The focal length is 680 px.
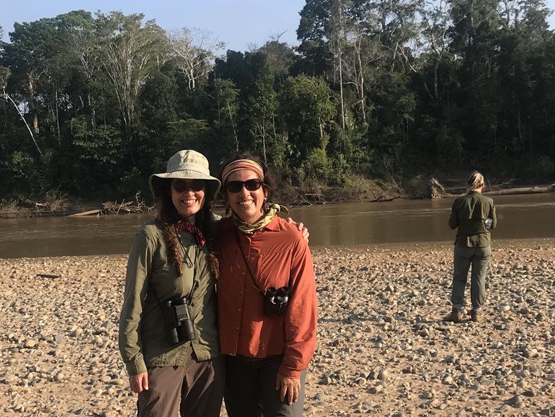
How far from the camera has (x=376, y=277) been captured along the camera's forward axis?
12.1 metres

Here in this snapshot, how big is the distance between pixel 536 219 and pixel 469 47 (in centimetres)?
2995

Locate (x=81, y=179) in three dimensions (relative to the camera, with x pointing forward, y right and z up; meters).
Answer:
(47.79, -13.96, 2.06)

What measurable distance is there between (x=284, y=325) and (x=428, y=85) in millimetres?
50729

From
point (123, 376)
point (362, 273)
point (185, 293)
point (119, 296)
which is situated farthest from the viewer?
point (362, 273)

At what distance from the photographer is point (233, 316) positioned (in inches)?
115

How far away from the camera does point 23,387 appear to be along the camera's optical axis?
18.9 feet

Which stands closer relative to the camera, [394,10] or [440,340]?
[440,340]

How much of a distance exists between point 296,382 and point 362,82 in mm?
47737

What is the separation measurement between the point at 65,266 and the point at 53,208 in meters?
29.0

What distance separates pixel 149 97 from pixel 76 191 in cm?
865

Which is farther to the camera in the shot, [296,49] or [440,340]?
[296,49]

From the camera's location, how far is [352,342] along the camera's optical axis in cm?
716

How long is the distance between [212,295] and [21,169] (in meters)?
48.5

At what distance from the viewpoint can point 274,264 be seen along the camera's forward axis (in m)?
2.89

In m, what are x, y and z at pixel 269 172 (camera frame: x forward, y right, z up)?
(3.07, -0.04, 0.15)

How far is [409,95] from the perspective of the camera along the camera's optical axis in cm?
4893

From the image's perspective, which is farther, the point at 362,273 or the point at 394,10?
the point at 394,10

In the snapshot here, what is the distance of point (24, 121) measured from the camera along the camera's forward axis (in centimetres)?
5127

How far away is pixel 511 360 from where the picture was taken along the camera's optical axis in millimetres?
6208

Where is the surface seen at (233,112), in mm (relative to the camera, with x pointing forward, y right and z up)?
(44846, -2923, 6144)

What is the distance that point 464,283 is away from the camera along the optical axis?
26.4 feet

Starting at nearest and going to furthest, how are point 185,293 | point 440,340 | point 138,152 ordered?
point 185,293 < point 440,340 < point 138,152
